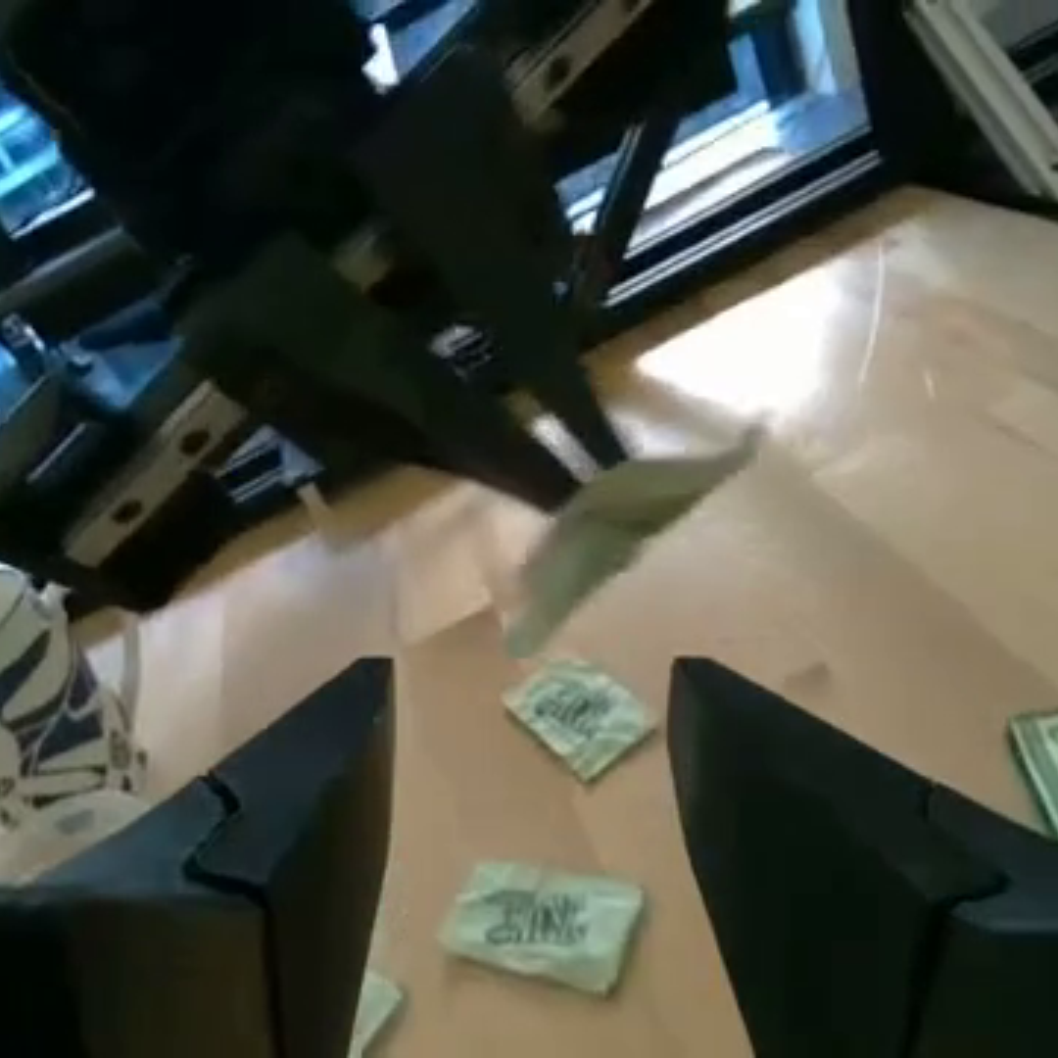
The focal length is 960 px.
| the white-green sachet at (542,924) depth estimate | 0.29 metres |
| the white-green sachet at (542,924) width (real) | 0.03 metres |
